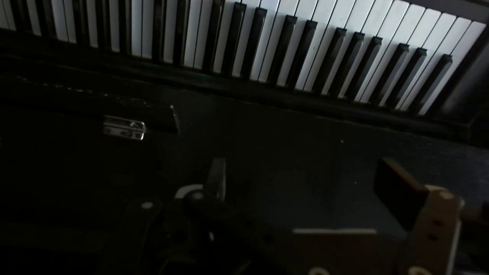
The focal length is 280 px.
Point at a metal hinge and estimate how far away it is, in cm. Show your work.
Position in the image: (124, 128)
Edge pixels: (103, 124), (145, 132)
Size in the image = √((145 − 103)² + (132 − 124)²) = 43 px
Real size ≈ 4.6 cm
Depth = focal length × real size ÷ size in the image = 280 × 4.6 ÷ 43 = 30.0 cm
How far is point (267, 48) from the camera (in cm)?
38.6
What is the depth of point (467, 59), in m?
0.401
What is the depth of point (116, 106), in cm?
29.7
